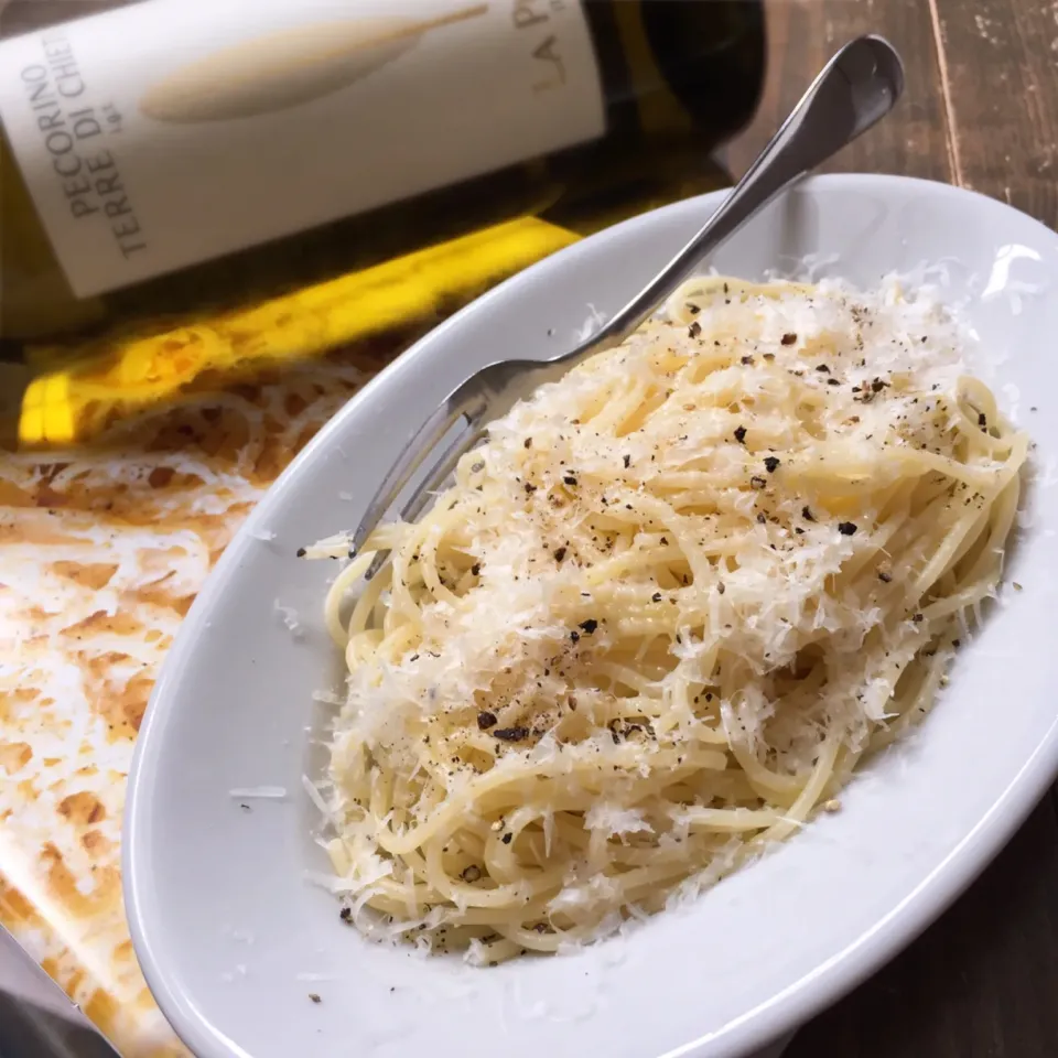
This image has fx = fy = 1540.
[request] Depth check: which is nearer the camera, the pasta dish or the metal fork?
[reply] the pasta dish
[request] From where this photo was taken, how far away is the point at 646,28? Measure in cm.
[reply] 41.2 centimeters
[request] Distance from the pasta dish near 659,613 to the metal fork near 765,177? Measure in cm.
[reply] 12.2 centimeters
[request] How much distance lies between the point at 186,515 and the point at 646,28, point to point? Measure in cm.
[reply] 17.9 centimeters
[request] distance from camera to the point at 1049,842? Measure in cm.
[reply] 31.8 centimeters
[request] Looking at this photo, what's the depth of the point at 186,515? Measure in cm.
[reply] 40.5 centimeters
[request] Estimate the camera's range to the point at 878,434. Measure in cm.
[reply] 32.7 centimeters
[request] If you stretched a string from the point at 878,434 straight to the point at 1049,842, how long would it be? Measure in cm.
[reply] 9.2 centimeters
